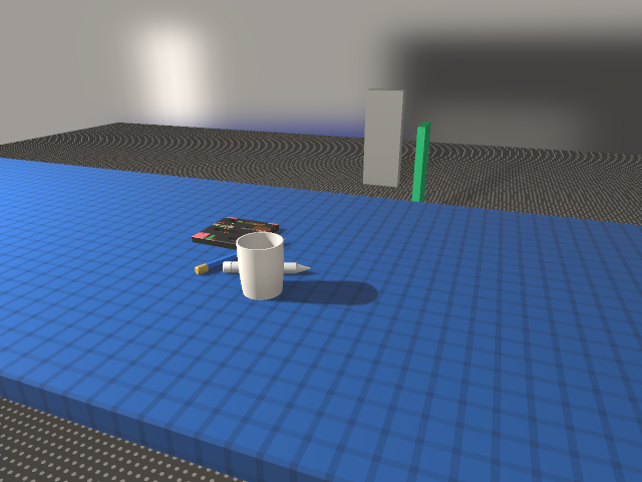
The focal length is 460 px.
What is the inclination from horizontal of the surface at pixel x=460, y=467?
approx. 0 deg
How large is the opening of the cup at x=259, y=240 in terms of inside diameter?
approx. 4.8 cm
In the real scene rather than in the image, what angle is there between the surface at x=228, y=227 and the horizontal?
approx. 2 deg
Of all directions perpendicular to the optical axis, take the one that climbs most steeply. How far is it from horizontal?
approx. 67 deg
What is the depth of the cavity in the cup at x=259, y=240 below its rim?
approx. 5.8 cm
